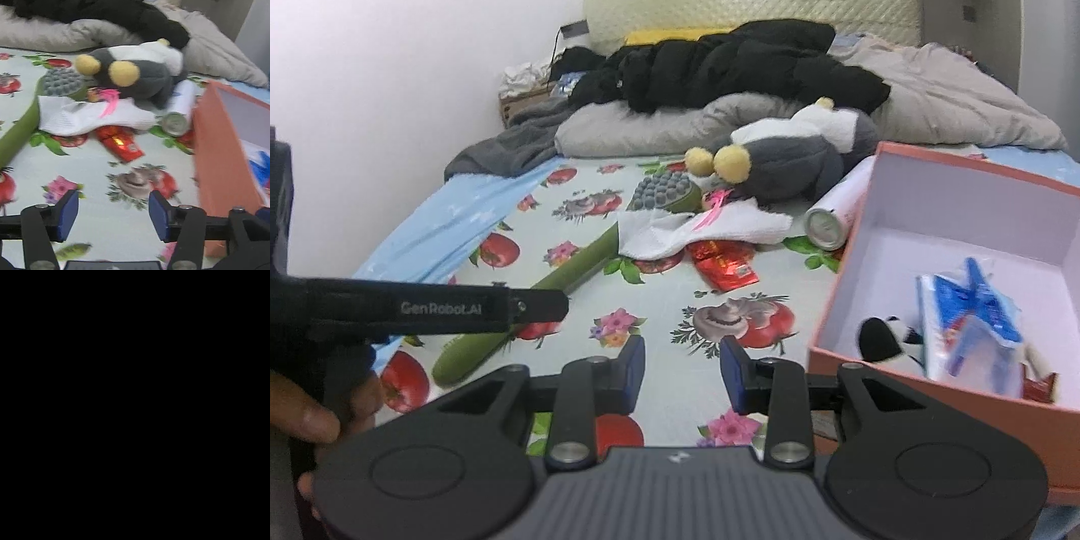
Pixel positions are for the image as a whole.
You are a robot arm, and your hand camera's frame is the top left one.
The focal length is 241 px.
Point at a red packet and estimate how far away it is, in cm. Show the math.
Position in the image: (121, 143)
Endpoints: (111, 126), (129, 162)
Span in the image = √((129 - 111)² + (162 - 126)²) = 40 px
Physical span ≈ 7.2 cm
Depth = focal length · physical span / span in the image = 241 · 7.2 / 40 = 43.4 cm
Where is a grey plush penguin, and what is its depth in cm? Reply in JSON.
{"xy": [140, 73], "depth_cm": 45.4}
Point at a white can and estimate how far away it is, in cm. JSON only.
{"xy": [179, 118], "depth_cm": 47.7}
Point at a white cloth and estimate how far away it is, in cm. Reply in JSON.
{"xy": [96, 118], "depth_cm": 42.1}
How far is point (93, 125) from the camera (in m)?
0.413
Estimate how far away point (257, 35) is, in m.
1.809
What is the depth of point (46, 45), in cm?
62.2
